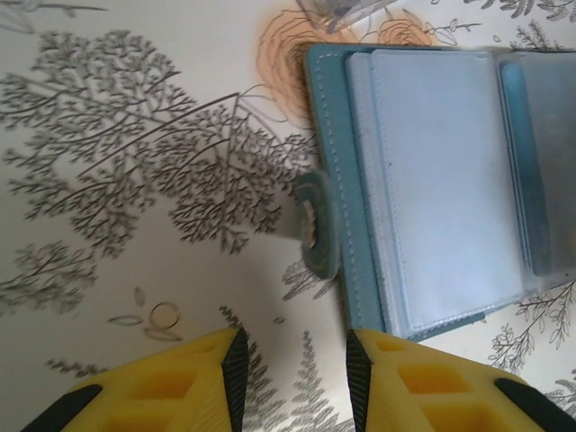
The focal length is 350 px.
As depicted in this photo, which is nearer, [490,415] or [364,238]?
[490,415]

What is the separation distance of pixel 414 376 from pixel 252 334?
0.051m

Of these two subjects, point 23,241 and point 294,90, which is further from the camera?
point 294,90

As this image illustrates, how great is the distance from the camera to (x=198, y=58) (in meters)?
0.103

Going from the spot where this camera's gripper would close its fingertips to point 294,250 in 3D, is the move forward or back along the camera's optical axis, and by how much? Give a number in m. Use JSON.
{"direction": "forward", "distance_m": 0.018}

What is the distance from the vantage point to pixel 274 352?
0.107m

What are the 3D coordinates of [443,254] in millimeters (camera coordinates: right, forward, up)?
(53, 122, -13)

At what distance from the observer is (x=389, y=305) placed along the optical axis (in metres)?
0.115

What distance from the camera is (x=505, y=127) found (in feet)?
0.441

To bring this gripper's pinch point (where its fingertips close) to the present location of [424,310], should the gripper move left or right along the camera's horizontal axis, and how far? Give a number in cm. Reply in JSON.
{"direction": "right", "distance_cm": 4.4}

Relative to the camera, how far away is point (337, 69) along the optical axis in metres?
0.111

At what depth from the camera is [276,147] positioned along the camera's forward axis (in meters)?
0.111

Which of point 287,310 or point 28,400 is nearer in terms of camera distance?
point 28,400

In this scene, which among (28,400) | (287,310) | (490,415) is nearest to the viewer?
(490,415)

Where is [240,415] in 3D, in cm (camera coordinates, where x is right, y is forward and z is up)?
(-1.2, 8.5, -4.9)

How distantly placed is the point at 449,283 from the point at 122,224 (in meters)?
0.107

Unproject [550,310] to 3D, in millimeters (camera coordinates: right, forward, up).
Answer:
(118, 157, -42)

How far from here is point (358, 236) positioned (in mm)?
112

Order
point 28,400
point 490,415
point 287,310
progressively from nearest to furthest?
point 490,415 < point 28,400 < point 287,310

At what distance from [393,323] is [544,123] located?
0.345ft

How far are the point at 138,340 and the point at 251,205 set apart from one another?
0.048 metres

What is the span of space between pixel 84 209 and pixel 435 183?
109 millimetres

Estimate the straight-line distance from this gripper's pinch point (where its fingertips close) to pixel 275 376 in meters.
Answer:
0.021

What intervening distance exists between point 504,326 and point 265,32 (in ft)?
0.483

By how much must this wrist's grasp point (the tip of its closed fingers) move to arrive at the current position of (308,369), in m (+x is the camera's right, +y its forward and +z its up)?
(0.004, 0.017, -0.014)

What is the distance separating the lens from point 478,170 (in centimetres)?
12.9

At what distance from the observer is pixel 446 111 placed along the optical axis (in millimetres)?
124
